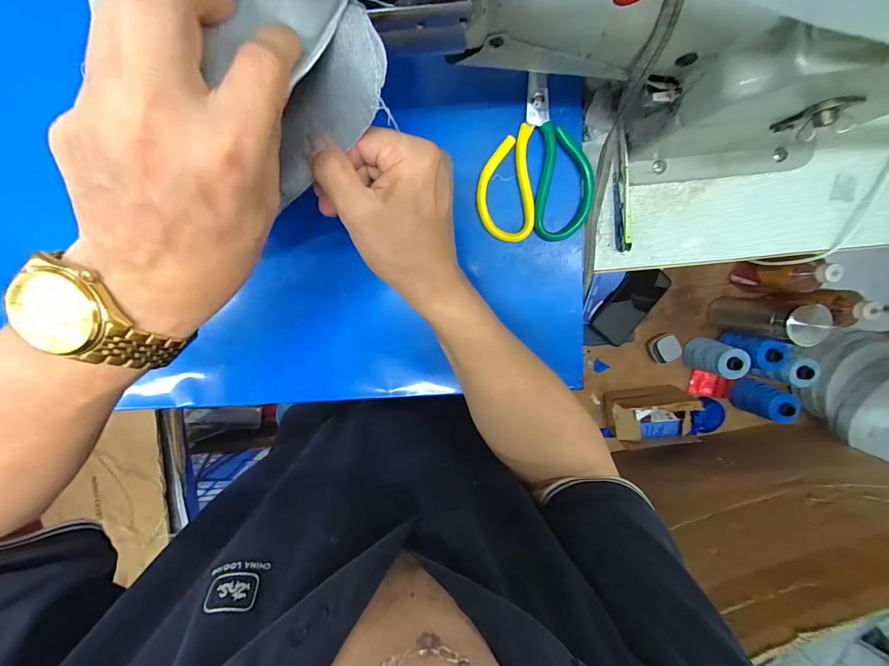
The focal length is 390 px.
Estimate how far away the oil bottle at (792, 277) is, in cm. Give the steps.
Endpoints: (728, 278), (843, 273)
True span ≈ 21.3 cm
Span in the image = √((843 - 728)² + (278 - 273)²) = 115 px
Distance = focal length × true span / span in the image = 390 × 21.3 / 115 = 72.2 cm
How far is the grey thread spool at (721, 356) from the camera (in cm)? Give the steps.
Endpoints: (683, 348), (750, 368)
True span ≈ 14.0 cm
Span in the image = √((750 - 683)² + (368 - 348)²) = 70 px
Distance = focal length × true span / span in the image = 390 × 14.0 / 70 = 78.0 cm
